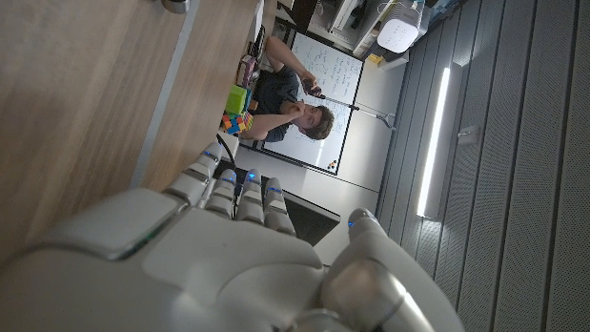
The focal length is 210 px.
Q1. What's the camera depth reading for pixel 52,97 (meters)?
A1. 0.11 metres.

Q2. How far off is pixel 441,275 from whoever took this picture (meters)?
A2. 1.51 metres.

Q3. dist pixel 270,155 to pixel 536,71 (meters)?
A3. 1.91 metres.

